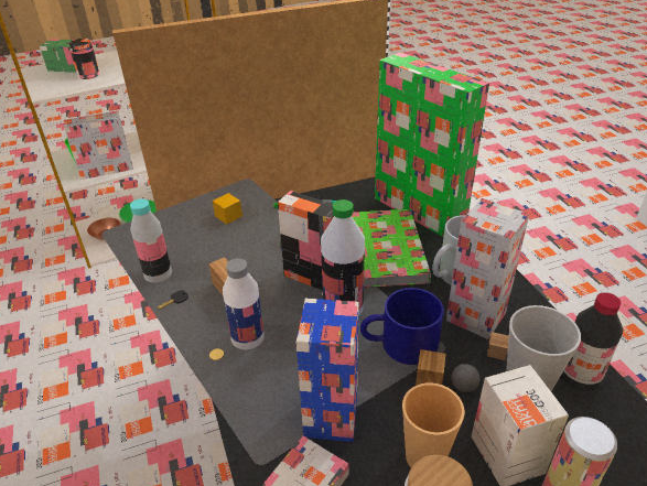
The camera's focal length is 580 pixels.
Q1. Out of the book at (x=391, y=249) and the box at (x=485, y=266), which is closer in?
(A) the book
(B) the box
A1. (B)

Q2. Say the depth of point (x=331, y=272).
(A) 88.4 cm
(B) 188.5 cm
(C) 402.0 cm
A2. (A)

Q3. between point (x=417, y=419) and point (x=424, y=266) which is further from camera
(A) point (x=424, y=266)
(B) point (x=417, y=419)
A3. (A)

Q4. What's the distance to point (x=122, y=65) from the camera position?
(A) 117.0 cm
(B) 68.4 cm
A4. (A)

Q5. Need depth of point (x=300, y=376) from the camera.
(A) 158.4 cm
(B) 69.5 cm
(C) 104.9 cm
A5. (B)

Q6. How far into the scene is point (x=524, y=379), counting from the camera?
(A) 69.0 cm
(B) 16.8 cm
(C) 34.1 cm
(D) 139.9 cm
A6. (A)

